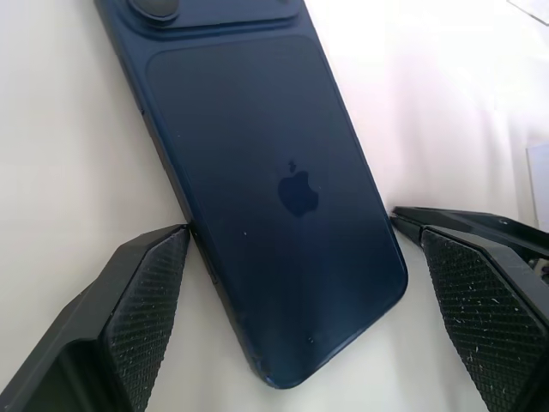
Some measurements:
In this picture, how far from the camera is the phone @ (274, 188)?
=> 10.7cm
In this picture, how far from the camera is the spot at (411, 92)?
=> 18.7cm
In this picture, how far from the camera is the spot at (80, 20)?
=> 9.7cm
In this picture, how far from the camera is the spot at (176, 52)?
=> 9.6cm
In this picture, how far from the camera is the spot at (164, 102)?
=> 9.2cm
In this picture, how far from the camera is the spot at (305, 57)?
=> 12.1cm
